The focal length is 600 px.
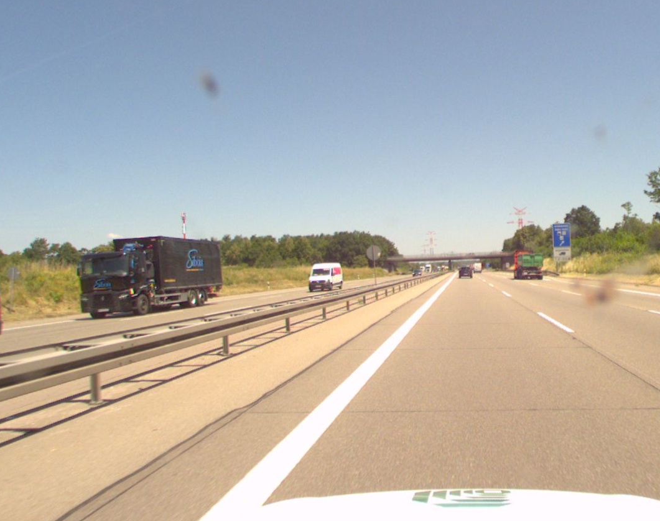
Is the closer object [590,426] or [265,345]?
[590,426]

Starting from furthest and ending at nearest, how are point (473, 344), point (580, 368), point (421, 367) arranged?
point (473, 344) → point (421, 367) → point (580, 368)

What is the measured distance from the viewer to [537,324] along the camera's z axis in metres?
15.1

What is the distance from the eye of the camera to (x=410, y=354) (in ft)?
34.7

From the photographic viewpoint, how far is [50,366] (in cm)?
663

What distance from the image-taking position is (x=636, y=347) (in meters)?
10.1

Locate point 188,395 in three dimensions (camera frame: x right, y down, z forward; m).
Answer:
(-1.65, 1.66, 8.05)

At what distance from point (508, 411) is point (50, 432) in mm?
4573

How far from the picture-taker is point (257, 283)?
7598 centimetres

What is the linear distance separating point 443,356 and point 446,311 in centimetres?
1037

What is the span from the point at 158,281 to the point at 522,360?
91.5 feet

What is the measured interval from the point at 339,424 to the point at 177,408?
2.16 m

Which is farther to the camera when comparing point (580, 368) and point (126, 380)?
point (126, 380)

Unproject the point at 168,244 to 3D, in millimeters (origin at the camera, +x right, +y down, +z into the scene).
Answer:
(-8335, -860, 35655)

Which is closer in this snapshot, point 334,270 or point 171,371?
point 171,371

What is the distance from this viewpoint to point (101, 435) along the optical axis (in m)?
6.25

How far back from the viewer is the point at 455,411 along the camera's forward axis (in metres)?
6.20

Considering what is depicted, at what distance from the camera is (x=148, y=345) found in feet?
28.1

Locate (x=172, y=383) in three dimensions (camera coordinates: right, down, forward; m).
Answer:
(-2.05, 1.69, 8.97)

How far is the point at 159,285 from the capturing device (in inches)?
1346

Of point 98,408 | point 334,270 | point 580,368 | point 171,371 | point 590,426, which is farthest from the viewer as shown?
point 334,270

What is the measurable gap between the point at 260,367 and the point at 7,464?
4763mm

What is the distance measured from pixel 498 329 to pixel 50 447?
10509mm
